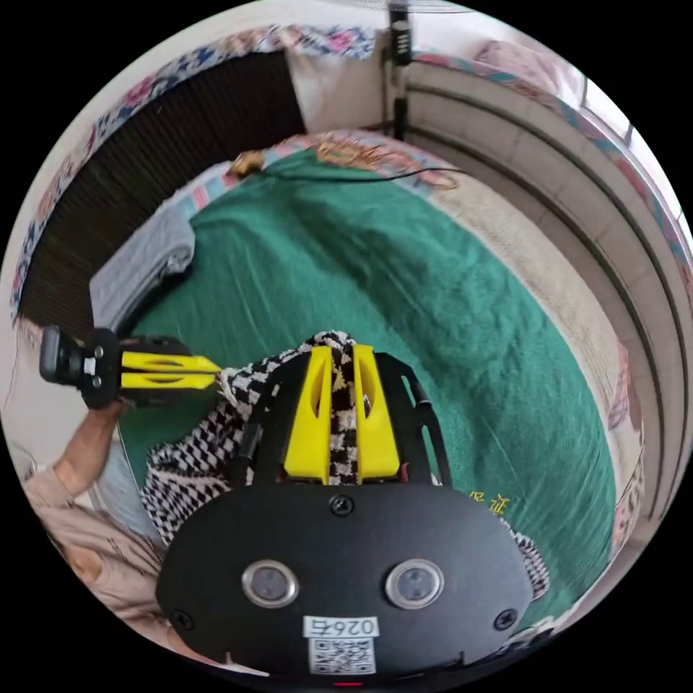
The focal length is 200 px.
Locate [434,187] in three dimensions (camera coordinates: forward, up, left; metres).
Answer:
(0.320, 0.352, -0.181)

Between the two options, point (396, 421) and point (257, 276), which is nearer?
point (396, 421)

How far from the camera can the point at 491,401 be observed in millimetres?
197

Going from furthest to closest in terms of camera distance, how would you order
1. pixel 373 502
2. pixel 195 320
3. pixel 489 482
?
pixel 195 320, pixel 489 482, pixel 373 502

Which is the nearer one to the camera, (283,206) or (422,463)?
(422,463)

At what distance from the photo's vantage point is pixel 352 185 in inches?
12.90

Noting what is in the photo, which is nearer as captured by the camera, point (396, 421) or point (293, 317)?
point (396, 421)

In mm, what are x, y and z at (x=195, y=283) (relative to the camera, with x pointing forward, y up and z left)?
(292, 128, 275)

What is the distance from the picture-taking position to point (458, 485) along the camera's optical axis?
0.182m

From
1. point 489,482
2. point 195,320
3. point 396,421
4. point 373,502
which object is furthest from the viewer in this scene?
point 195,320

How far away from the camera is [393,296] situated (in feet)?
0.807

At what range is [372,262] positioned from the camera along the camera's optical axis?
0.262 meters

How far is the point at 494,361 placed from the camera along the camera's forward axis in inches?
8.15

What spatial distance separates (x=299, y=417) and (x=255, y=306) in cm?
23.2

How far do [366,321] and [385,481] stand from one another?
200 mm

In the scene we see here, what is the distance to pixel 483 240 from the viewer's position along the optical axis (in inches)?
10.77

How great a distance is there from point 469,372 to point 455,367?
0.018 metres

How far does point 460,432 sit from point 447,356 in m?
0.087

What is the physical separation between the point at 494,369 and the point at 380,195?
1.138 ft

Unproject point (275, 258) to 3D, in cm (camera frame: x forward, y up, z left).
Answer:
(28.4, 15.0, 11.3)

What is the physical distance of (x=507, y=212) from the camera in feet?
0.973

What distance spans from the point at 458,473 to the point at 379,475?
191 mm

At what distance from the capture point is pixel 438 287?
0.787 feet
